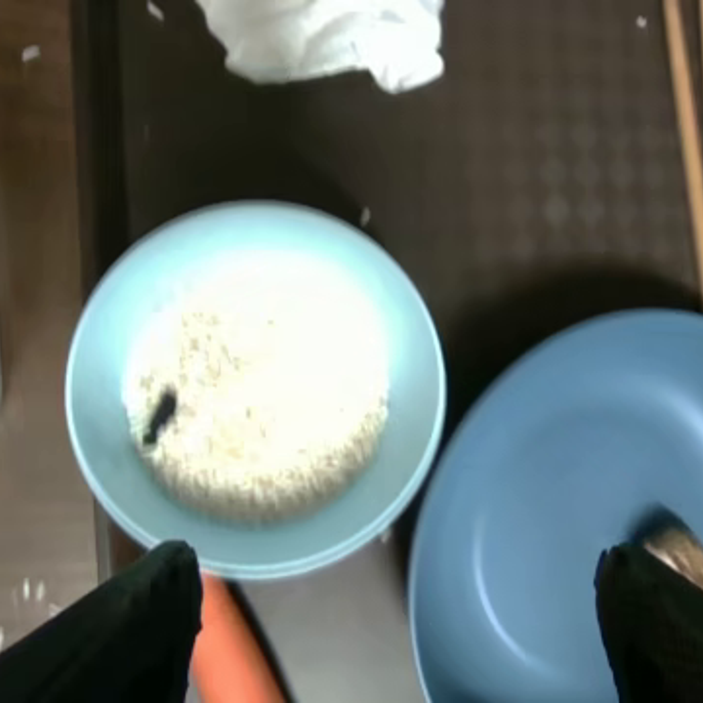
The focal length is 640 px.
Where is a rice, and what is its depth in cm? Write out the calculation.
Location: (264, 348)
Edges: (124, 393), (387, 393)
Apparent size = 387 - 124 = 263 px
True size ~ 9.3 cm
Depth = focal length * true size / apparent size = 640 * 9.3 / 263 = 22.6 cm
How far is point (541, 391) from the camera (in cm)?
26.3
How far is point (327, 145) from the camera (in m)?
0.258
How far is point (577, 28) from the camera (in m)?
0.292
